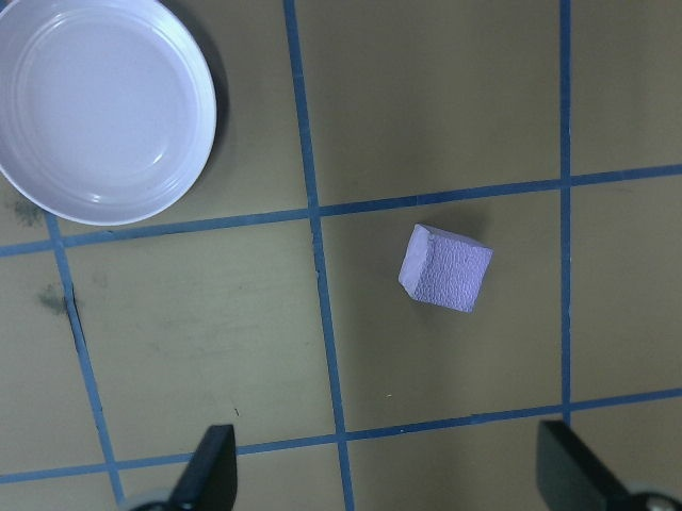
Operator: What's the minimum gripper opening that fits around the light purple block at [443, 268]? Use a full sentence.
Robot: The physical width of the light purple block at [443, 268] comes out to 7.4 centimeters.
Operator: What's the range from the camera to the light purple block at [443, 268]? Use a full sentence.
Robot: The light purple block at [443, 268] sits 41.6 centimeters from the camera.
